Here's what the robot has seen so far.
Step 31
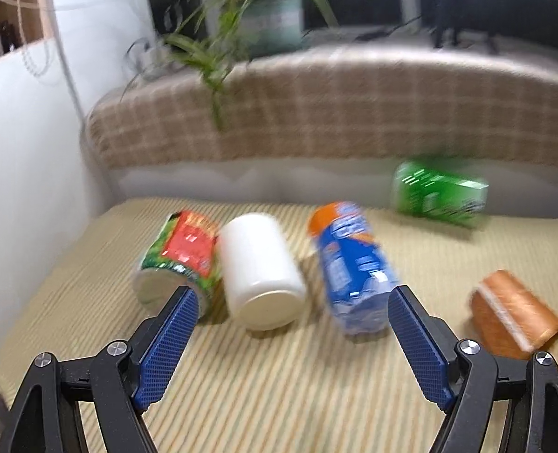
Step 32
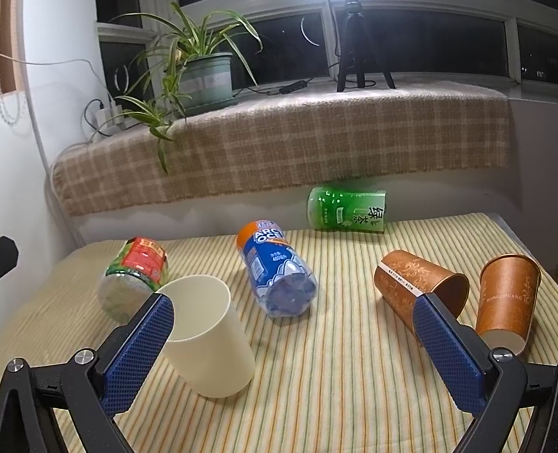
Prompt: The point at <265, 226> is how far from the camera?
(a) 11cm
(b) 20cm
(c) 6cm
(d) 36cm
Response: (d)

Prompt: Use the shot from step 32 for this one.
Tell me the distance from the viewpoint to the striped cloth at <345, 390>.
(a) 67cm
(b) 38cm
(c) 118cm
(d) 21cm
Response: (d)

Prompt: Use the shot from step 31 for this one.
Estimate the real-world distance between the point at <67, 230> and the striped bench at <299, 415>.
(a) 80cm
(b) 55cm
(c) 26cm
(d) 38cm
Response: (b)

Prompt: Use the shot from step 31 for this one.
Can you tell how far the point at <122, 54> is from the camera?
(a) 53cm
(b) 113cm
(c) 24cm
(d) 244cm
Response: (a)

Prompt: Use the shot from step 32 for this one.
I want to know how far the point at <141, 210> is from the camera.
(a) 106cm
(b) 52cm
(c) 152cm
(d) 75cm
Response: (b)

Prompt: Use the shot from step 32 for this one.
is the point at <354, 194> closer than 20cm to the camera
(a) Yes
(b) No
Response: (b)

